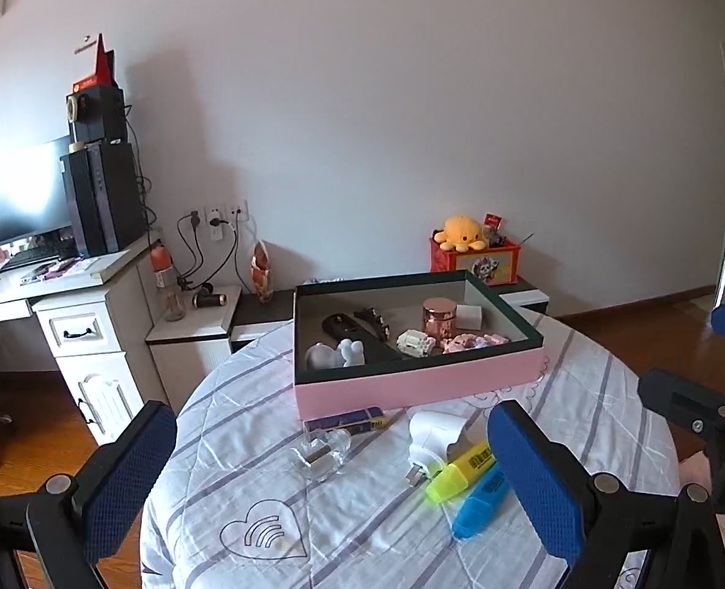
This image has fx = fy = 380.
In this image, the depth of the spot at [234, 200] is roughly 4.5 ft.
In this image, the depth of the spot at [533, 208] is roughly 5.3 ft.
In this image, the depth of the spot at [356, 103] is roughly 4.4 ft.
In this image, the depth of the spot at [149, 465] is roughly 0.3 ft.
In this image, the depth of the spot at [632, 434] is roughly 1.0 ft.
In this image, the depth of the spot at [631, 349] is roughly 5.4 ft.
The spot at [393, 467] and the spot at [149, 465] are 0.9 ft apart.
